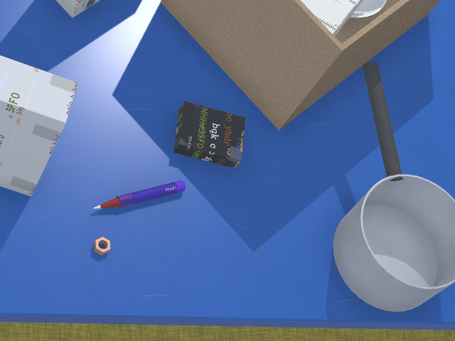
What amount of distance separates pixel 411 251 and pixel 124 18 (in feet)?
1.747

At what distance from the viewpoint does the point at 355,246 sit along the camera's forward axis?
1.604 metres

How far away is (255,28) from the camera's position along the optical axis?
1641 mm

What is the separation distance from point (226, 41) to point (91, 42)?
7.56 inches

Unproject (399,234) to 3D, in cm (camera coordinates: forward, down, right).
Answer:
(171.4, 9.3, 24.7)

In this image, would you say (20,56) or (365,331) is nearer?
(20,56)

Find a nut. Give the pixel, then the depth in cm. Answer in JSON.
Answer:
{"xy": [103, 241], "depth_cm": 154.6}

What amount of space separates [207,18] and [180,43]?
6.2 centimetres

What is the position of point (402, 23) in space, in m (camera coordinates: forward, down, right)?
(1.779, -0.220, 0.262)

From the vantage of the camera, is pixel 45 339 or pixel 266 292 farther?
pixel 45 339

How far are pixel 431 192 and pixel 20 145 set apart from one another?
1.930 feet

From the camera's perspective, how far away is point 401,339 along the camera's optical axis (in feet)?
8.258

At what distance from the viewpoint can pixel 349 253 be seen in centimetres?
162.1

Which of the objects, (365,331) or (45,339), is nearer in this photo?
(45,339)

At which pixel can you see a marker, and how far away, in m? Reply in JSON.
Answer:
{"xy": [144, 195], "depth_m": 1.587}

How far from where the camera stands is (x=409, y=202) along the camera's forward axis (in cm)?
171.0

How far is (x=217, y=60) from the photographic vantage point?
1.741 metres

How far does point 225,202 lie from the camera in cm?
164.3

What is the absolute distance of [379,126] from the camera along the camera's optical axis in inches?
65.47
